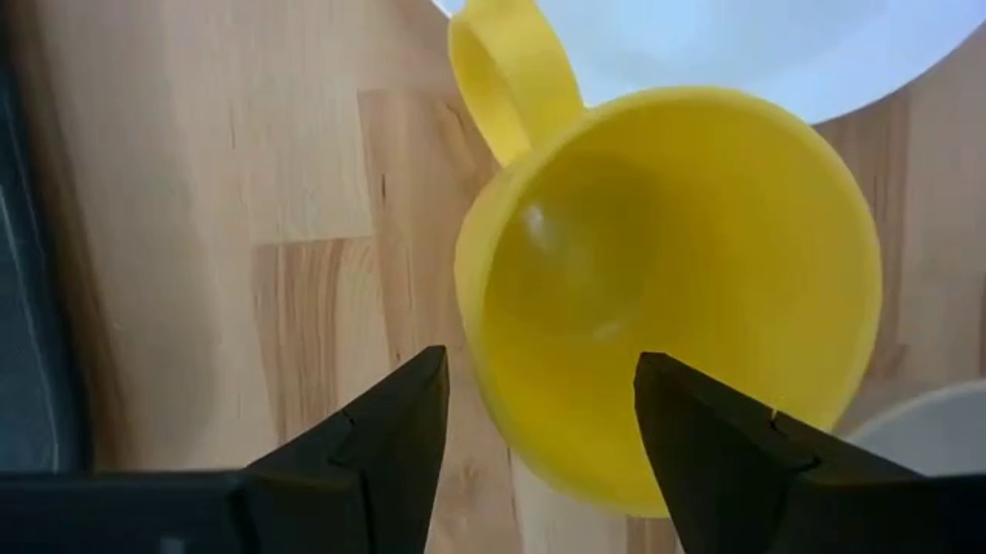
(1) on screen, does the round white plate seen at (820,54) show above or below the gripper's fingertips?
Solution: above
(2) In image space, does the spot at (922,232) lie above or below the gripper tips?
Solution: above
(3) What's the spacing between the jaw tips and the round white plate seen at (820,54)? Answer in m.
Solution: ~0.179 metres
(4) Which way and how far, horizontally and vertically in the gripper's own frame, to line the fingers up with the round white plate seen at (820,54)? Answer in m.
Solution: right: 0.116 metres and up: 0.073 metres
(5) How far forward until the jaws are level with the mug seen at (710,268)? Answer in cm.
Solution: ~4.5 centimetres
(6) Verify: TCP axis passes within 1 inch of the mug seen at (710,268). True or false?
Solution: false
